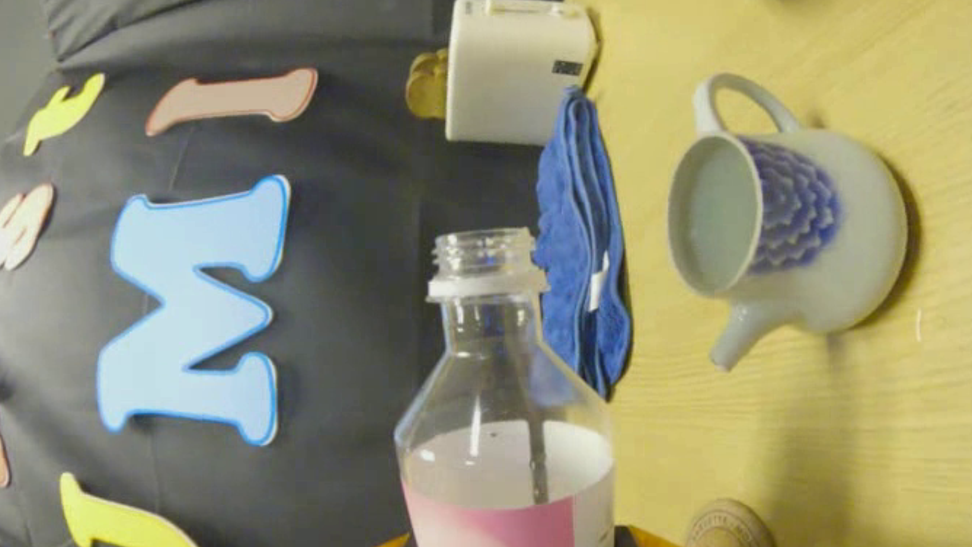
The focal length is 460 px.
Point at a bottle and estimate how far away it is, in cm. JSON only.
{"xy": [501, 434], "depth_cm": 10.4}
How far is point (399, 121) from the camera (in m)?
0.583
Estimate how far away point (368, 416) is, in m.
0.516
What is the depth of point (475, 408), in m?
0.107
